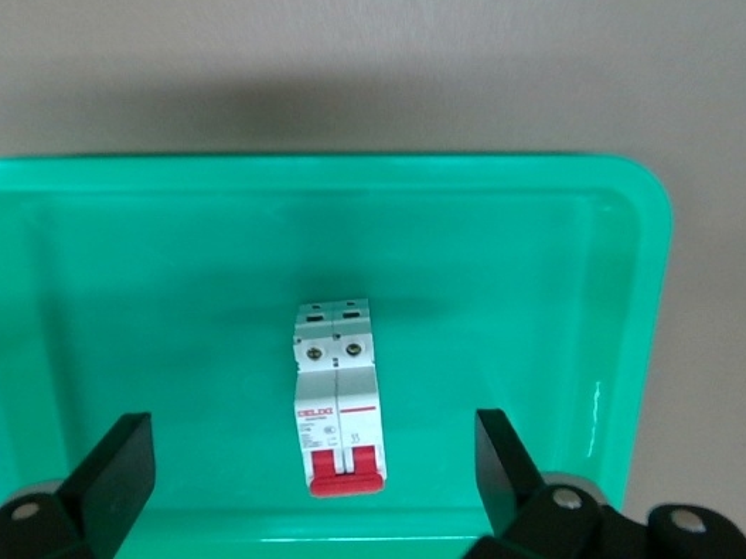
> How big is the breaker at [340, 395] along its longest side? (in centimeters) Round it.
About 9 centimeters.
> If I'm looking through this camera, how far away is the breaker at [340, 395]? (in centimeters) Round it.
About 23 centimeters.
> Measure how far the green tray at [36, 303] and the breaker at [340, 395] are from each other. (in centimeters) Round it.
About 17 centimeters.
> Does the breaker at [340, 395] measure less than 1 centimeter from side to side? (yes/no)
No.
